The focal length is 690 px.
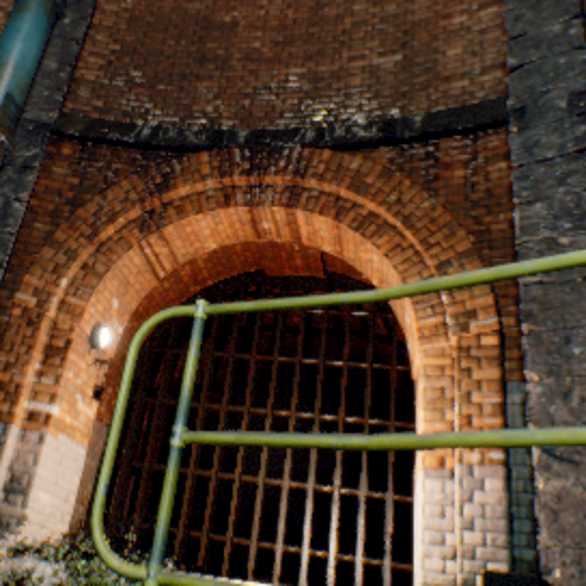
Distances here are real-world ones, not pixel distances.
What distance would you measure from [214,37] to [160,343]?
428 cm

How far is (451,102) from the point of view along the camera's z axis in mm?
7161

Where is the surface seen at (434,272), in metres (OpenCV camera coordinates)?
(1.17, -0.21, 6.26)

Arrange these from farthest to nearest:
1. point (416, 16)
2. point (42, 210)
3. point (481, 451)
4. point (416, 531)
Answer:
1. point (416, 16)
2. point (42, 210)
3. point (416, 531)
4. point (481, 451)

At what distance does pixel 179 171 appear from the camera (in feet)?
23.9

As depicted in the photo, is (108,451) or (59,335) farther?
(59,335)

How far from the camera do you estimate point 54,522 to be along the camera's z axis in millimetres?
6387

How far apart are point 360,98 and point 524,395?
3.63 meters

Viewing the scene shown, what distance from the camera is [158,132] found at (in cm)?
755

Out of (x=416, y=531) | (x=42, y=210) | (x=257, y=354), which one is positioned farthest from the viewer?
(x=257, y=354)

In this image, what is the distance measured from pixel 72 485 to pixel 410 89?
5348 millimetres

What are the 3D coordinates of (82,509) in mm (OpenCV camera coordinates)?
(-2662, 2673, 8515)

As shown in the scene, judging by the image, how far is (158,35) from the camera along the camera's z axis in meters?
8.31

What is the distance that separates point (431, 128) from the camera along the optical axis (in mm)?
6976

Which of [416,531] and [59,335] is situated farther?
[59,335]

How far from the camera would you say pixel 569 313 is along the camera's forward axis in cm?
555

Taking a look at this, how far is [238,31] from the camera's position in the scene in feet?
27.4

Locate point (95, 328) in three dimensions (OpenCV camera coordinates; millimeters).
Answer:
(-2047, 351, 6874)

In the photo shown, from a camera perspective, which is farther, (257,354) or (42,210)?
(257,354)

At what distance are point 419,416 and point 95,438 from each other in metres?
4.44

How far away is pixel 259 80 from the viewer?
7.97 metres

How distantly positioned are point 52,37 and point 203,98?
1.98 meters

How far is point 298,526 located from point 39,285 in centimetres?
1409
